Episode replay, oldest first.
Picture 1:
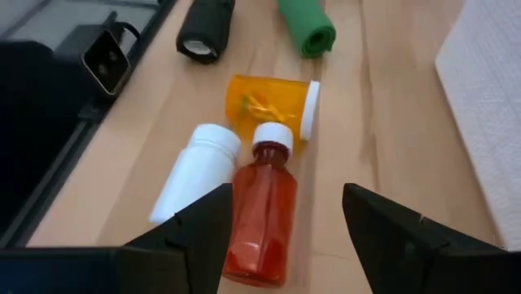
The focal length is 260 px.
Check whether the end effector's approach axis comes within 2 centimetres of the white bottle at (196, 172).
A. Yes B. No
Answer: B
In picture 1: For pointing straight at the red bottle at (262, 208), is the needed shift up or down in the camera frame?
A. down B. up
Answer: A
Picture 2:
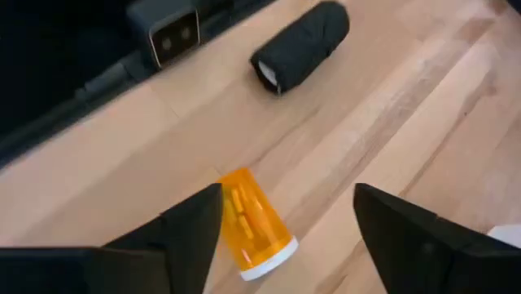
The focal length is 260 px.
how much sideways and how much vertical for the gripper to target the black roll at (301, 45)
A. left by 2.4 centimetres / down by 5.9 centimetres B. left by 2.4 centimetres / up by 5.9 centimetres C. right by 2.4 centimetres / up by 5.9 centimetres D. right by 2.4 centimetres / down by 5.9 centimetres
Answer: C
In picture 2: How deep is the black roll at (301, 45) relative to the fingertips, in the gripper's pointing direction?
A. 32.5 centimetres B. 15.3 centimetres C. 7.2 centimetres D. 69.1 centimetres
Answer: B
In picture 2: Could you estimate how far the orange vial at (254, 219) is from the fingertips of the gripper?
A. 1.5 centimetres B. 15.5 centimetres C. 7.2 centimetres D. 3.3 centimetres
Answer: C
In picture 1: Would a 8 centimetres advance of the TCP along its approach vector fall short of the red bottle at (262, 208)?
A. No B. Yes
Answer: A
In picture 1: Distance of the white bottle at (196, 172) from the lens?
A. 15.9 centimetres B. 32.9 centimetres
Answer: A
